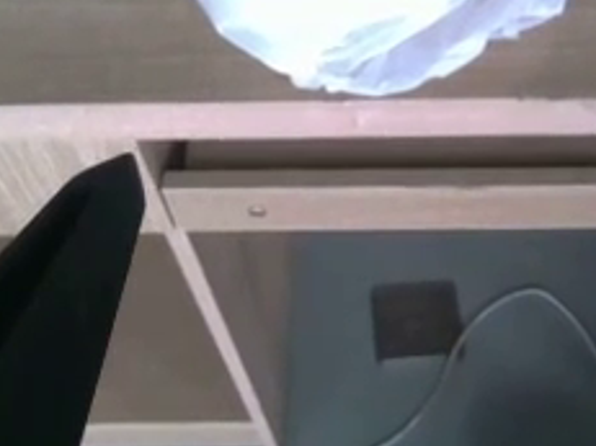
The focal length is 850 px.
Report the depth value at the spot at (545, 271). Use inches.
About 43.7 inches from the camera.
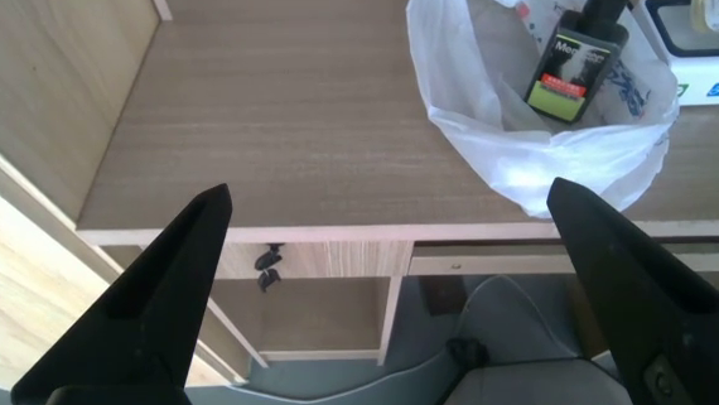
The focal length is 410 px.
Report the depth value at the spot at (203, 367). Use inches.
About 29.6 inches from the camera.
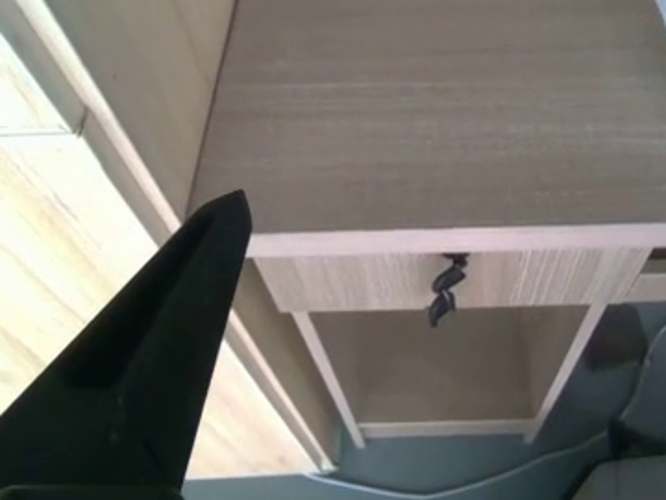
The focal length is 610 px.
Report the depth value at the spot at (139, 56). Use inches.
About 13.5 inches from the camera.
